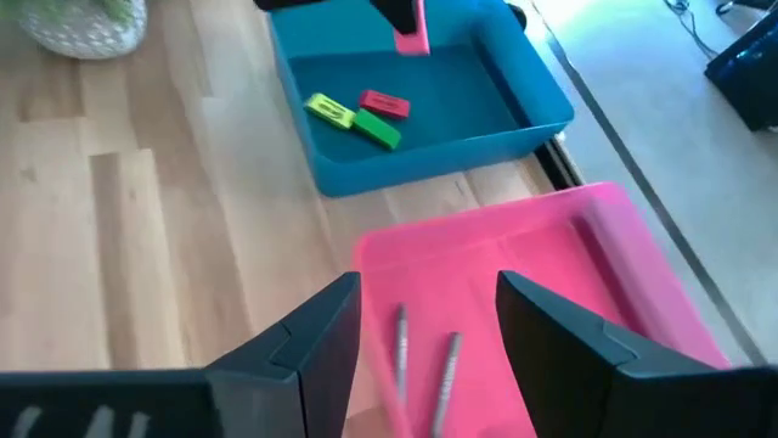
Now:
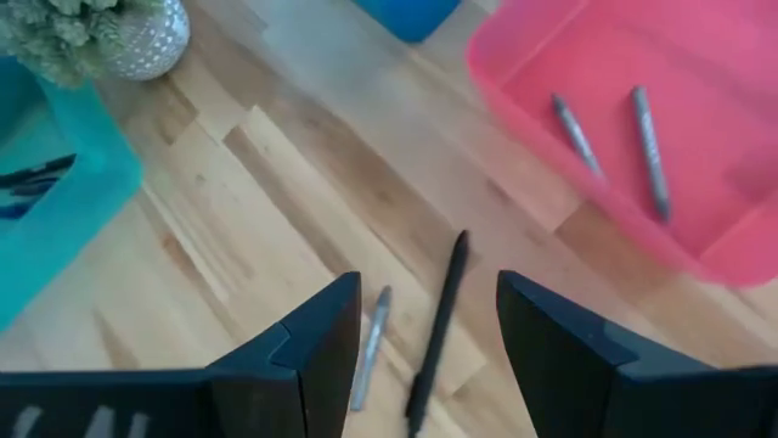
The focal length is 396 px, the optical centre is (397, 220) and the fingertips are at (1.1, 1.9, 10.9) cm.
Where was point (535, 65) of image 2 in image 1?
[400, 271]
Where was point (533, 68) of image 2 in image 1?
[397, 275]
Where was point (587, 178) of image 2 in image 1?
[391, 390]
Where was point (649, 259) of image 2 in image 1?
out of view
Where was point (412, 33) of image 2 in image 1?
[327, 189]
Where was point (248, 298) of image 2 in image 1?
out of view
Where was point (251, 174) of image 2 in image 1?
[94, 207]
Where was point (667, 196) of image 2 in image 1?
[440, 431]
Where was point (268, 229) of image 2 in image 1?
[69, 272]
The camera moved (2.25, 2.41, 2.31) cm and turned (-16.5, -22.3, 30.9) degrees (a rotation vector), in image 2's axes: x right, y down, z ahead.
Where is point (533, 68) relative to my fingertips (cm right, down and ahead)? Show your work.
Same point in image 1: (397, 275)
Lens distortion: small
Without the rotation = (397, 275) rotated by (16.5, 22.3, -30.9) degrees = (553, 111)
Parallax in y = 111 − 68 = 43 px
Pixels from centre = 111 − 220 = -109 px
Depth = (focal length × move down − pixels from centre × move ahead) / parallax = (396 × 2.41 − (-109) × 2.31) / 43 = (954.36 − (-251.79)) / 43 = 1206.15 / 43 = 28.1 cm
Right of the camera = (x − centre x) × depth / focal length = (533 − 397) × 28.1 / 396 = 9.7 cm
Down from the camera = (y − centre y) × depth / focal length = (68 − 220) × 28.1 / 396 = -10.8 cm
Offset = (right, down, depth) − fingertips = (9.7, -10.8, 28.1) − (1.1, 1.9, 10.9) = (8.6, -12.7, 17.2) cm
Would the fingertips close on that exact spot? no
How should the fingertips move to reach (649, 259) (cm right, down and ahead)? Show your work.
Same point in image 1: out of view, so can't triangulate
Estimated depth ≈ 24.3 cm
Right of the camera ≈ 15.6 cm
Down from the camera ≈ 2.5 cm
Offset = (right, down, depth) − fingertips = (15.6, 2.5, 24.3) − (1.1, 1.9, 10.9) = (14.5, 0.6, 13.4) cm
Would the fingertips close on that exact spot? no
